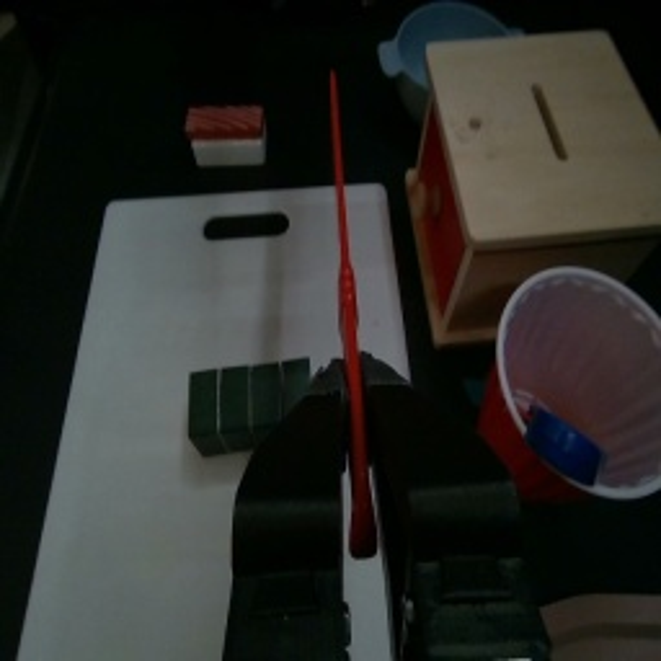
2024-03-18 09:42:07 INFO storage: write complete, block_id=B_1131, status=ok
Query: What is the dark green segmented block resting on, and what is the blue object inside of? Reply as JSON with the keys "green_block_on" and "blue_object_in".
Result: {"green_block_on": "white cutting board", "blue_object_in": "red cup with a white interior"}
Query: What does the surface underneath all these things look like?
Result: It is a dark, nearly black surface.
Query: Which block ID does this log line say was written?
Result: B_1131
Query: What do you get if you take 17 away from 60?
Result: 43
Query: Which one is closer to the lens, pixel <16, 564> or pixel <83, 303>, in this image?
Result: pixel <16, 564>
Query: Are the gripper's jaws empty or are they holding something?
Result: They are holding a thin red knife-like object.
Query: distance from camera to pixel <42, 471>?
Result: 0.28 metres
